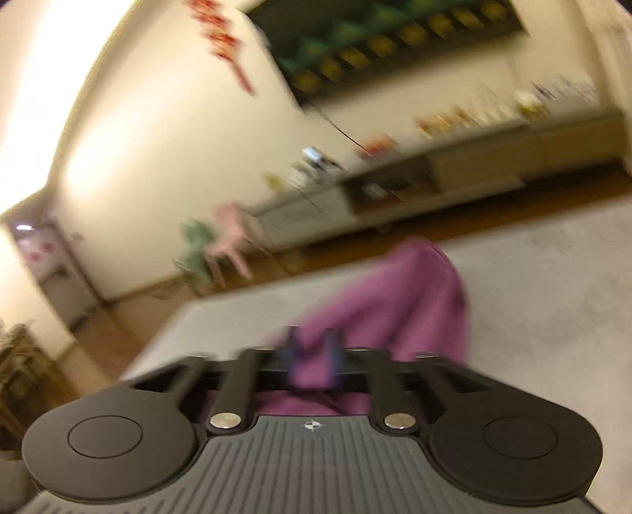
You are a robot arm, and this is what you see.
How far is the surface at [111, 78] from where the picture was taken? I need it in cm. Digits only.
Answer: 184
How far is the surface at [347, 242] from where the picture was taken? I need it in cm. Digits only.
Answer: 179
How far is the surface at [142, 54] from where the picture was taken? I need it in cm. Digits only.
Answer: 164
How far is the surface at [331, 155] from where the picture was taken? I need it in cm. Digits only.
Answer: 172
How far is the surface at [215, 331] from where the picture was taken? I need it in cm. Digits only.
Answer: 56
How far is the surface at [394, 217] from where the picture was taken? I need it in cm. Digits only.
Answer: 145
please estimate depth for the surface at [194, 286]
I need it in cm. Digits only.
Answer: 251
